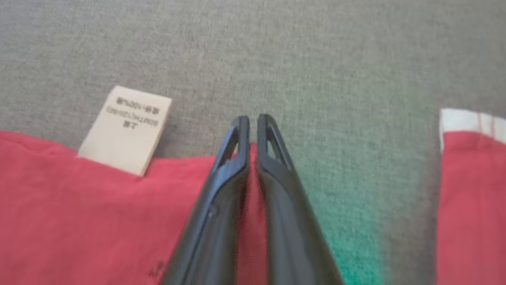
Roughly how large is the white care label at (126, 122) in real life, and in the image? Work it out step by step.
True span ~ 3.2 cm
Opposite edges: (112, 167), (137, 90)
Apparent span = sqrt((137 - 112)**2 + (167 - 90)**2) = 81 px
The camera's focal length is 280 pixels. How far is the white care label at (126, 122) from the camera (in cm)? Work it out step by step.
Depth = focal length * true span / apparent span = 280 * 3.2 / 81 = 11.1 cm
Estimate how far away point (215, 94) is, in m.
0.127
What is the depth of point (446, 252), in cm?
7.9
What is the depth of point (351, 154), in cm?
11.2
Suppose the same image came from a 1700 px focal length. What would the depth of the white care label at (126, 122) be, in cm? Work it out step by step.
Depth = focal length * true span / apparent span = 1700 * 3.2 / 81 = 67.2 cm
